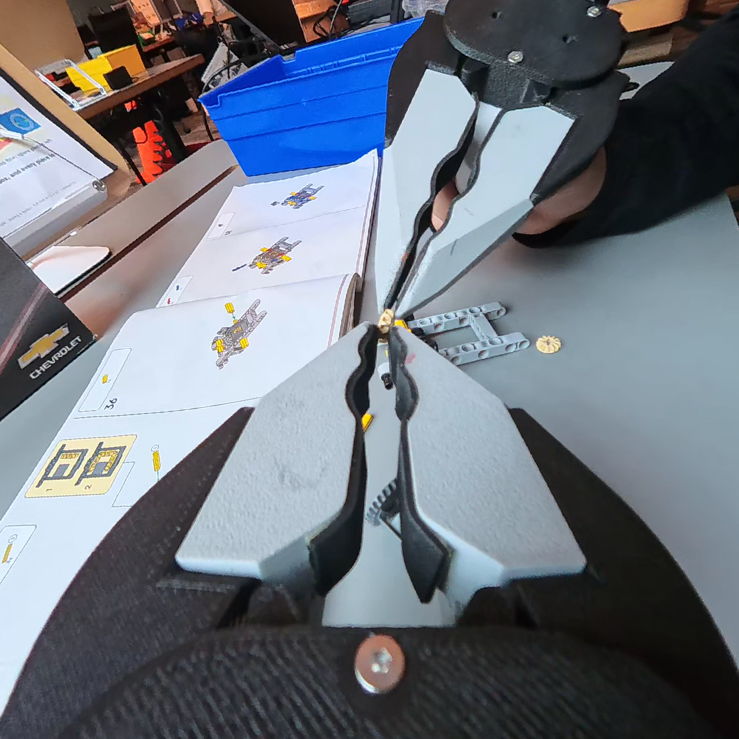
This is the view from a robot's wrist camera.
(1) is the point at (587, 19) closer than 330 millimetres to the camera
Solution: yes
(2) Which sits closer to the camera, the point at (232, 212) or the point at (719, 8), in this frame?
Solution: point at (232, 212)
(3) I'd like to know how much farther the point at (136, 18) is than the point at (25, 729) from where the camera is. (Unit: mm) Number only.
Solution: 4684
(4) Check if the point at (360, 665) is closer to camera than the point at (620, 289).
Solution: yes
